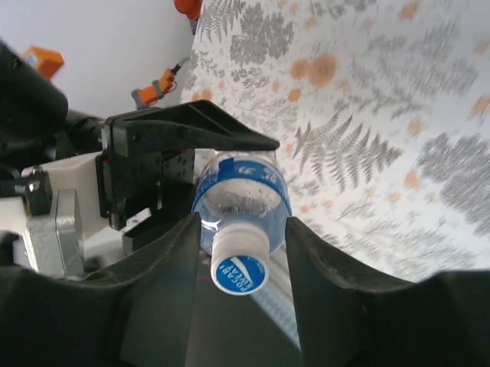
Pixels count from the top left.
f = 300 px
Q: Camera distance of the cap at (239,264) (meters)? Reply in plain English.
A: The estimated depth of the cap at (239,264) from the camera is 0.141 m.
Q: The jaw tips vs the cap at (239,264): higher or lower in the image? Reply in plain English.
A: The jaw tips are higher in the image.
